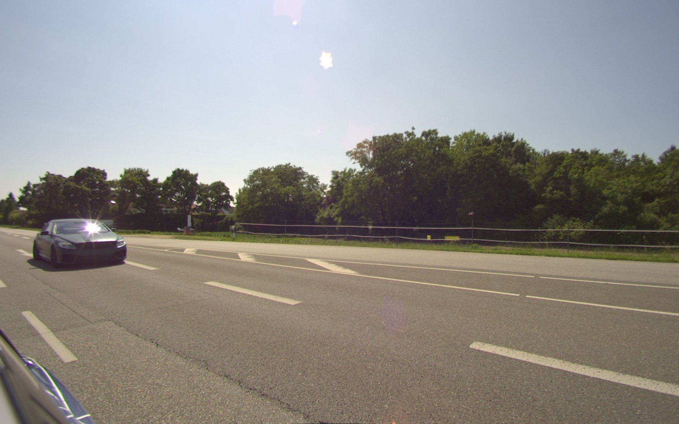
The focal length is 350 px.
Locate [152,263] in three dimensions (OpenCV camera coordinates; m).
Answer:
(-5.95, 1.67, 11.52)

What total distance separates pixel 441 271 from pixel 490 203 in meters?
38.2

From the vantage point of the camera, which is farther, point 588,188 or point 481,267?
point 588,188

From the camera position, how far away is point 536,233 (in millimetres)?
39068

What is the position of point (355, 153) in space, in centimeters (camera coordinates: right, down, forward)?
(319, -812, 5165)

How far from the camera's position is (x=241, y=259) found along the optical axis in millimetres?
12166

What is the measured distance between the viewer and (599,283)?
7.10m

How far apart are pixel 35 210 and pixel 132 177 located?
17.3 metres

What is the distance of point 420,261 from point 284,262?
14.1ft

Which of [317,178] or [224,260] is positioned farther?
[317,178]

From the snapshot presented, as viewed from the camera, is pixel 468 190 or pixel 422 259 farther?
pixel 468 190

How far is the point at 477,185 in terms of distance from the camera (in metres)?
43.6

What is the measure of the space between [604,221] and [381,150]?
26.4 m

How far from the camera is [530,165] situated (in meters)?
47.7

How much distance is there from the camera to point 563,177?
1546 inches

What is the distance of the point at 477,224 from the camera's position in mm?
42718

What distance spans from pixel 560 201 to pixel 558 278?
3775 cm

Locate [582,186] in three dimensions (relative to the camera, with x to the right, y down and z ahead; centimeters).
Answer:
(2637, -258, 3750)

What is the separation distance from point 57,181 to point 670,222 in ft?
298

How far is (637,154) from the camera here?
40.1 m

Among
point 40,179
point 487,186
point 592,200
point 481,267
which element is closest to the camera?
point 481,267

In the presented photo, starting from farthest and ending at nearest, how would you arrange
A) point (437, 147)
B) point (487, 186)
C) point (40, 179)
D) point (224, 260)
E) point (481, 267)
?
point (40, 179)
point (437, 147)
point (487, 186)
point (224, 260)
point (481, 267)

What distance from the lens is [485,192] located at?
42.9m
